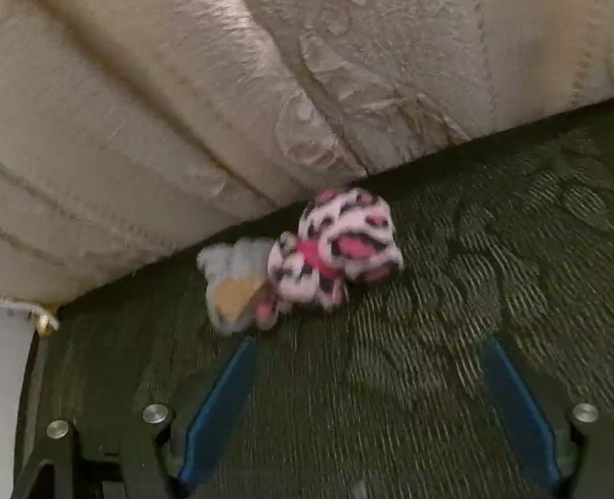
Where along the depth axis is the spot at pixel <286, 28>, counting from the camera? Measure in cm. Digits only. 14.7
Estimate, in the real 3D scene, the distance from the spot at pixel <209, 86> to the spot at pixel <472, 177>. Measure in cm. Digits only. 14.3
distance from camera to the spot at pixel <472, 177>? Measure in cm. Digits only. 18.3
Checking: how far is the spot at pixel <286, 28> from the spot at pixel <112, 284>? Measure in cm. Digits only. 29.9
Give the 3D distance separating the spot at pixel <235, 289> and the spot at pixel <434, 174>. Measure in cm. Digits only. 12.7
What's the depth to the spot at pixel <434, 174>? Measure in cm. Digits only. 20.0
